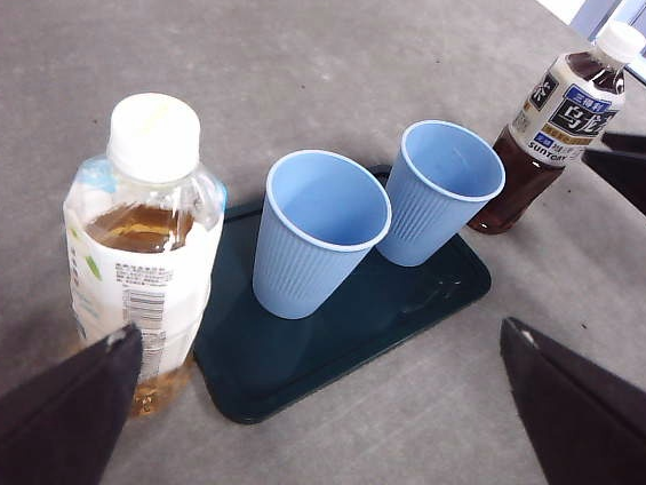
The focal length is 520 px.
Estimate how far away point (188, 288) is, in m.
0.22
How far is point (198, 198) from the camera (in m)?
0.21
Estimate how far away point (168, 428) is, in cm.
31.8
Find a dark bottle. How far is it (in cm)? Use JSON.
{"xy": [561, 120], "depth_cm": 40.1}
